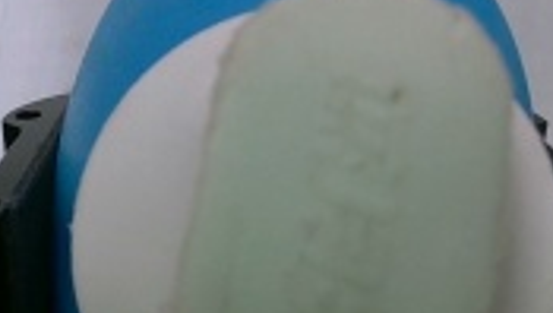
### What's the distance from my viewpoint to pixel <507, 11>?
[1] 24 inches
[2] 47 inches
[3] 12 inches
3

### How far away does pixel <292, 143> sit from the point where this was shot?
2 inches

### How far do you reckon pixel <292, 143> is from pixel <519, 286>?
1 inch

